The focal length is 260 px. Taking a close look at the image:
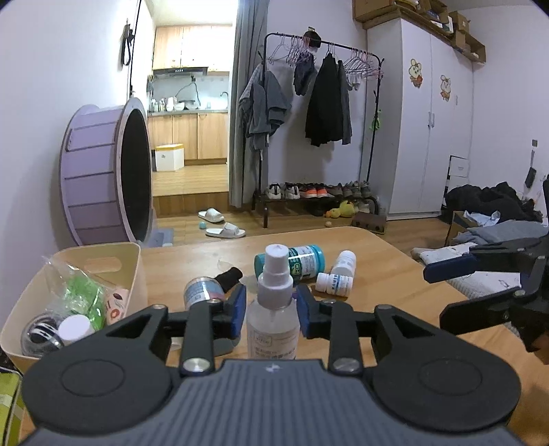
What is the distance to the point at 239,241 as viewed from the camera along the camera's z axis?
465mm

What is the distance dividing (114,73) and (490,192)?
8.952 feet

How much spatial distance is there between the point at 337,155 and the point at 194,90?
99.60 inches

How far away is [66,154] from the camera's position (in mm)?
747

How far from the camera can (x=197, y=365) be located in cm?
6.1

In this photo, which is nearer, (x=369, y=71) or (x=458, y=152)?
(x=369, y=71)

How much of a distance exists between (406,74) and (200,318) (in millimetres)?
2270

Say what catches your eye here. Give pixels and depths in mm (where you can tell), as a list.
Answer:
- clothes rack (327, 43): 1605 mm
- cream container (113, 270): 294 mm
- white wardrobe (428, 120): 1780 mm
- wooden table (394, 274): 375 mm
- clear spray bottle (273, 308)

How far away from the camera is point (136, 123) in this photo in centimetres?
124.2

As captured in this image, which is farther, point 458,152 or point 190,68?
point 190,68

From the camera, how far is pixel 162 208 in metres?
2.002

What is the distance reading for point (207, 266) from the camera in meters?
0.382

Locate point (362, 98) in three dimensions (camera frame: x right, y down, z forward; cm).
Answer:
(83.1, -120.8, 201.3)

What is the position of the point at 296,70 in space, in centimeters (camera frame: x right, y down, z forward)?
(19.3, -121.5, 167.3)

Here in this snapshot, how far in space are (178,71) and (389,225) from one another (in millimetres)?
3344

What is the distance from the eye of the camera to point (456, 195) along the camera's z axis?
50.37 inches

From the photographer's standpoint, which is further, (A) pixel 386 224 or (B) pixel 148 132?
(A) pixel 386 224

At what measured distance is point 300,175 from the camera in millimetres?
2149
